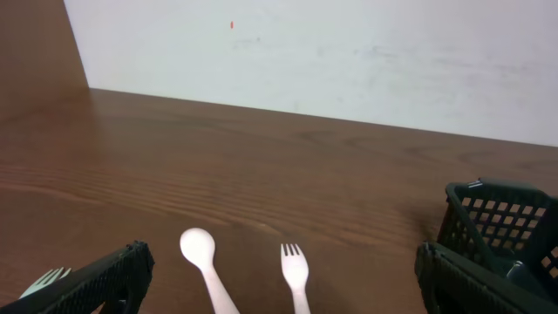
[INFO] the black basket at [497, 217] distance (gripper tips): 312 mm
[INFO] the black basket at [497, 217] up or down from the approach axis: down
